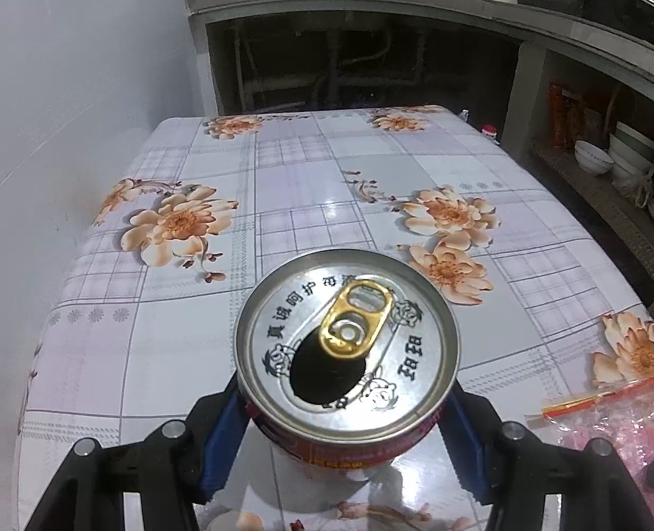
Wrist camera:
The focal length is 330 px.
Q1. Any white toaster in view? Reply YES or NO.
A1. NO

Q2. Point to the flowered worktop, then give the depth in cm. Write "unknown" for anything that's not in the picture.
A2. [285, 196], 32.8 cm

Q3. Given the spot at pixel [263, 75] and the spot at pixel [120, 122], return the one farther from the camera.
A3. spot at pixel [263, 75]

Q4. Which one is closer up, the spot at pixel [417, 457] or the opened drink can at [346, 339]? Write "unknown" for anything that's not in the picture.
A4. opened drink can at [346, 339]

